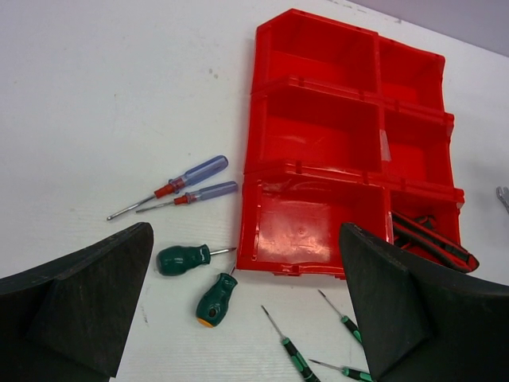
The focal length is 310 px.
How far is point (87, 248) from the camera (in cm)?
10.7
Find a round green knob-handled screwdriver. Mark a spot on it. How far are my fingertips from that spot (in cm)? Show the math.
Where the fingertips would meet: at (244, 229), depth ≈ 14.9 cm
Round green knob-handled screwdriver: at (212, 305), depth ≈ 33.7 cm
Ahead = object depth − fingertip depth = 33.7 − 14.9 = 18.8 cm
Right of the fingertips ≈ -4.2 cm
Down from the fingertips ≈ 10.4 cm
Distance = √(ahead² + right² + down²) = √(18.8² + (-4.2)² + 10.4²) = 21.9 cm
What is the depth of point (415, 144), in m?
0.52
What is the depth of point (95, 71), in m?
0.40
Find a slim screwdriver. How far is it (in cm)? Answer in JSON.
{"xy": [347, 370], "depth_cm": 38.8}
